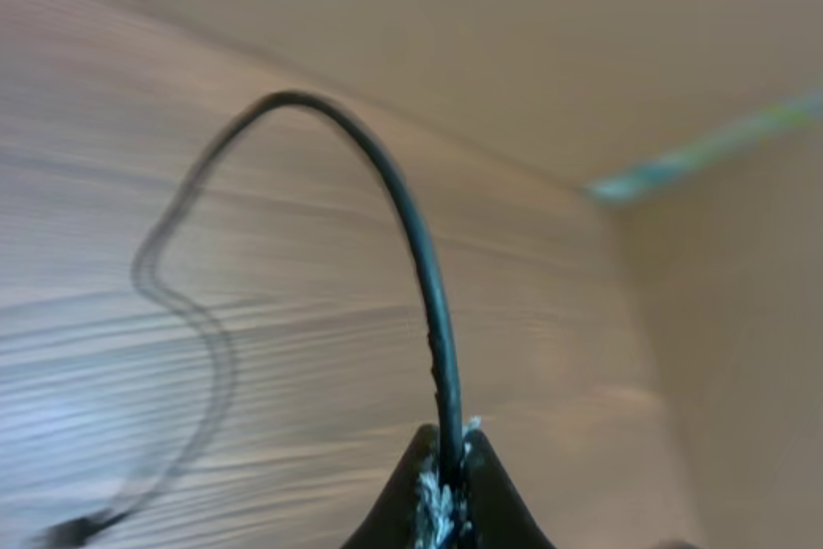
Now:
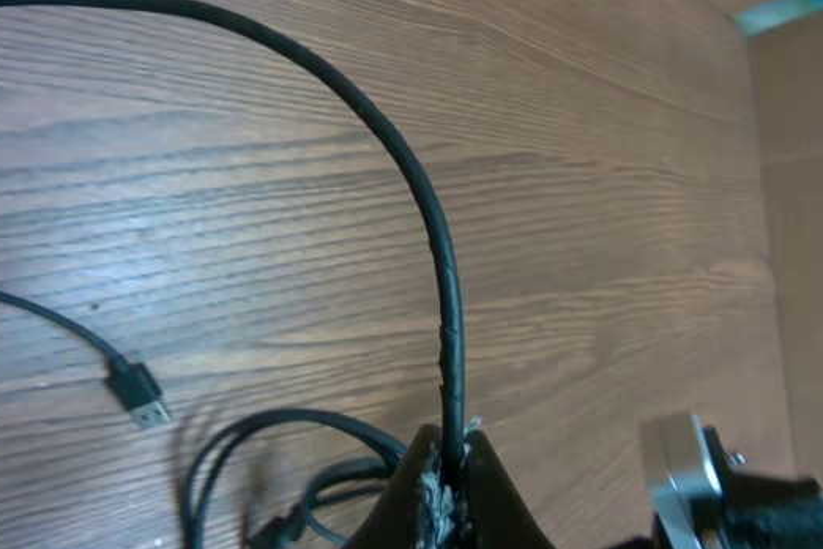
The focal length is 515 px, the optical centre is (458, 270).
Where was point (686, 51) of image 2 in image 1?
[546, 218]
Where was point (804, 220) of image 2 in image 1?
[672, 346]
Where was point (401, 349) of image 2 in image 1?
[291, 472]
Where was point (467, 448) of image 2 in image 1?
on the gripper
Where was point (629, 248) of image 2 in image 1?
[507, 379]
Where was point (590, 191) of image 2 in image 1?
[465, 333]
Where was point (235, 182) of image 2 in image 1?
[154, 340]
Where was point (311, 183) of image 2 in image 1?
[216, 338]
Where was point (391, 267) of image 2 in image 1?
[283, 402]
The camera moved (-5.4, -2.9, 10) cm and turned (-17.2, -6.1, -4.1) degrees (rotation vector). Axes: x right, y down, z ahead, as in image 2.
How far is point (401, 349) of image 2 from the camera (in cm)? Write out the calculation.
Match in image 1: (291, 472)
Lens distortion: small
Without the rotation = (291, 472) rotated by (17.2, 6.1, 4.1) degrees = (351, 296)
Disparity in y = 296 - 349 = -53 px
Pixels from centre = 296 - 270 = 26 px
Depth = (focal length * move down - pixels from centre * move ahead) / disparity = (515 * (-2.9) - 26 * 10) / (-53) = (-1493.5 - 260) / (-53) = -1753.5 / (-53) = 33.1 cm
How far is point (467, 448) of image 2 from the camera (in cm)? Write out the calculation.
Match in image 1: it moves with the camera, so can't triangulate
Estimated depth ≈ 8.1 cm
